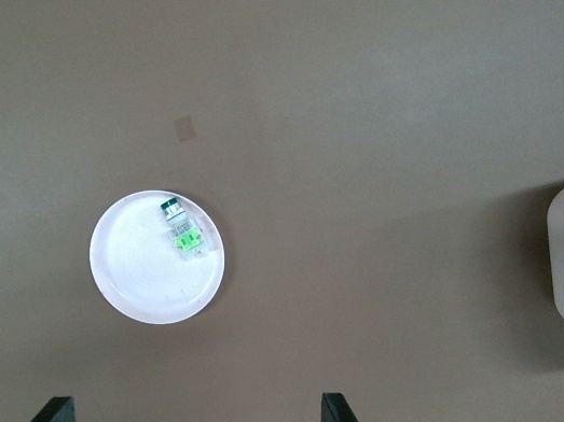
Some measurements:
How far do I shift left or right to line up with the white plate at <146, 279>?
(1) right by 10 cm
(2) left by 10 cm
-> (2)
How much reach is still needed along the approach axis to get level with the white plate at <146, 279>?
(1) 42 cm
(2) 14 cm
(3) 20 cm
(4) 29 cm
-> (1)
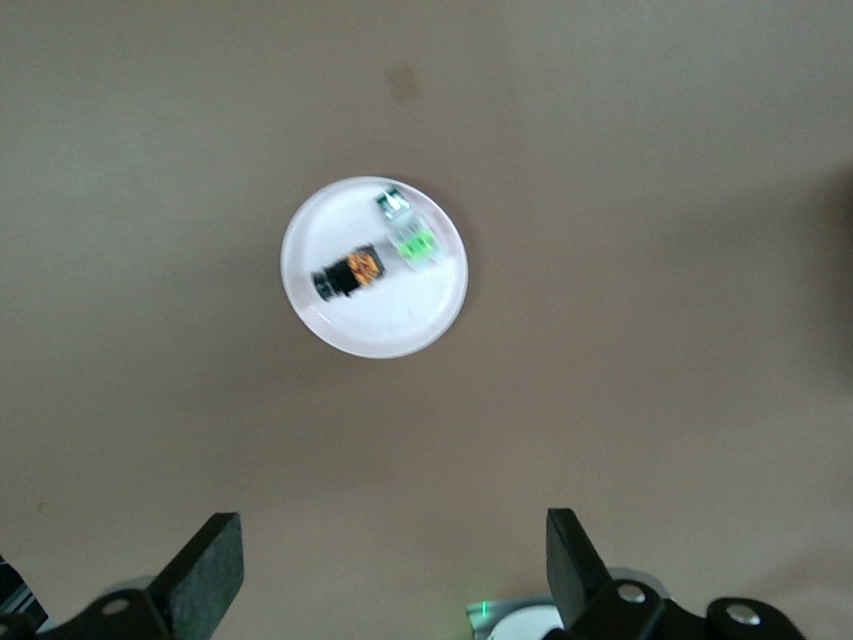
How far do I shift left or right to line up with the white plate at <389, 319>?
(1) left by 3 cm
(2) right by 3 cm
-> (1)
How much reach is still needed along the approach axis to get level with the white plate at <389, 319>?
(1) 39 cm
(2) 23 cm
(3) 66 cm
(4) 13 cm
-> (1)
